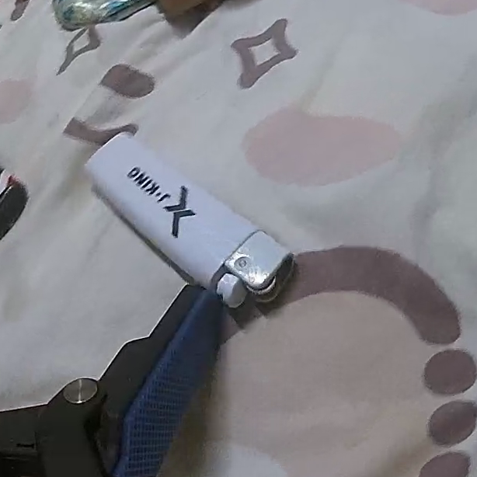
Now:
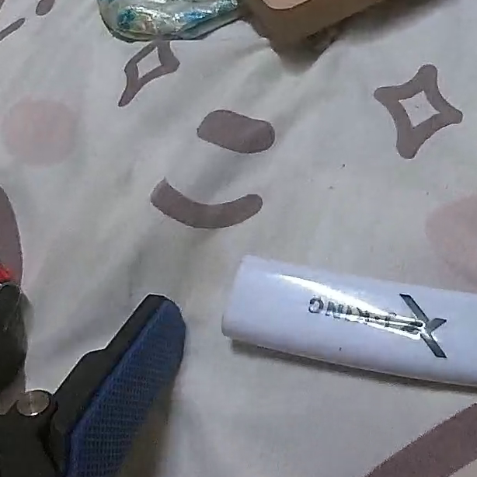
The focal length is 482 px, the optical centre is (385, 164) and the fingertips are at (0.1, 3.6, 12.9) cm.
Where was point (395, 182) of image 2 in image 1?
[230, 107]
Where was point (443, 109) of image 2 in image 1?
[284, 50]
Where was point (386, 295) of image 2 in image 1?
[173, 183]
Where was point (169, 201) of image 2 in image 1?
[74, 128]
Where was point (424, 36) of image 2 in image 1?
out of view
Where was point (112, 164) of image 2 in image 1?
[47, 114]
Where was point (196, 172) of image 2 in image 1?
[96, 107]
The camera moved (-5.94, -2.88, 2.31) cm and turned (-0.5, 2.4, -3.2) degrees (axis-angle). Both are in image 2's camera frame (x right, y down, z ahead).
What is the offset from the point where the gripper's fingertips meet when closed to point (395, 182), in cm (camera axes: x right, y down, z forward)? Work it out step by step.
Same point in image 1: (230, 107)
Lens distortion: small
Without the rotation = (230, 107) rotated by (0.5, -2.4, 3.2) degrees = (211, 93)
Shift in x = 211 - 395 = -184 px
Pixels from centre = 211 - 385 = -174 px
Depth = (focal length × move right - pixels from centre × move ahead) / shift = (482 × (-5.94) - (-174) × 2.31) / (-184) = (-2863.08 - (-401.94)) / (-184) = -2461.14 / (-184) = 13.4 cm
Right of the camera = (x - centre x) × depth / focal length = (395 - 385) × 13.4 / 482 = 0.3 cm
Down from the camera = (y - centre y) × depth / focal length = (182 - 164) × 13.4 / 482 = 0.5 cm
From the fingertips = (right, down, depth) - fingertips = (0.3, 0.5, 13.4) - (0.1, 3.6, 12.9) = (0.2, -3.1, 0.5) cm
Between the fingers? no
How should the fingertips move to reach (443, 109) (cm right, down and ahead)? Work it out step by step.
Same point in image 1: (284, 50)
Lens distortion: small
Without the rotation = (284, 50) rotated by (0.5, -2.4, 3.2) degrees = (269, 38)
Shift in x = 269 - 443 = -174 px
Pixels from centre = 269 - 385 = -116 px
Depth = (focal length × move right - pixels from centre × move ahead) / shift = (482 × (-5.94) - (-116) × 2.31) / (-174) = (-2863.08 - (-267.96)) / (-174) = -2595.12 / (-174) = 14.9 cm
Right of the camera = (x - centre x) × depth / focal length = (443 - 385) × 14.9 / 482 = 1.8 cm
Down from the camera = (y - centre y) × depth / focal length = (109 - 164) × 14.9 / 482 = -1.7 cm
From the fingertips = (right, down, depth) - fingertips = (1.8, -1.7, 14.9) - (0.1, 3.6, 12.9) = (1.7, -5.3, 2.0) cm
Between the fingers? no
